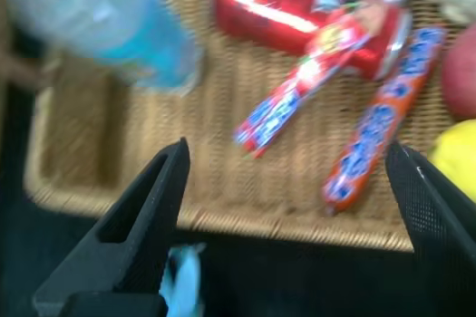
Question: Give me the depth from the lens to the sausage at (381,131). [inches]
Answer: 9.0

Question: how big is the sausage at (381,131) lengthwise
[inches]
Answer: 6.6

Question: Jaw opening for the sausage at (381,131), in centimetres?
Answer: 2.7

